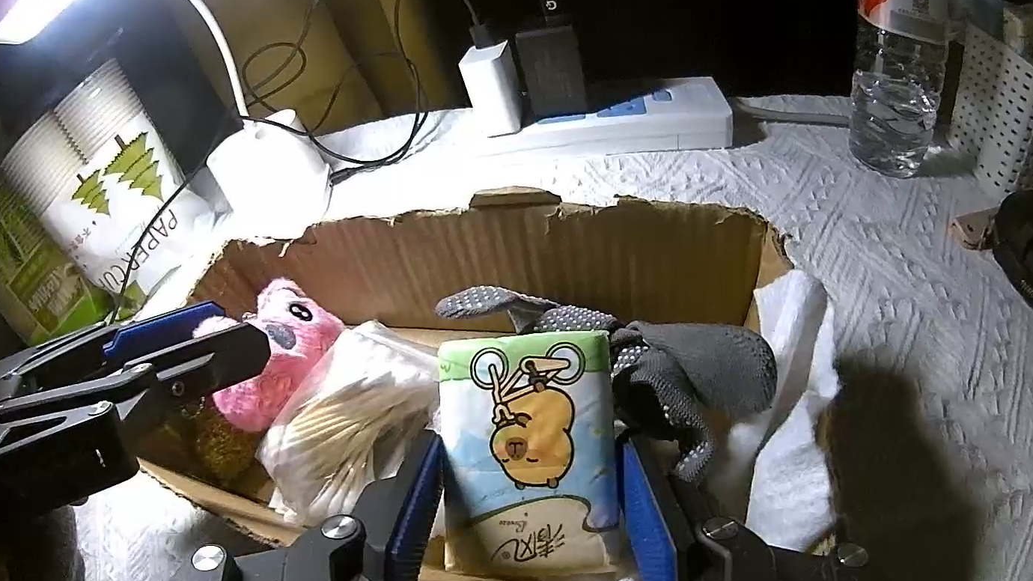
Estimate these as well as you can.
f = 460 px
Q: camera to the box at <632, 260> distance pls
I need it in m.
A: Roughly 0.170m.
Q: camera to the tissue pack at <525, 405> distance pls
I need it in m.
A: Roughly 0.113m.
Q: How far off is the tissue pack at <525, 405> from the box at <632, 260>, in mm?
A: Looks like 83mm.
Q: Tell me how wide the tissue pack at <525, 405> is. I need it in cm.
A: Approximately 4.1cm.
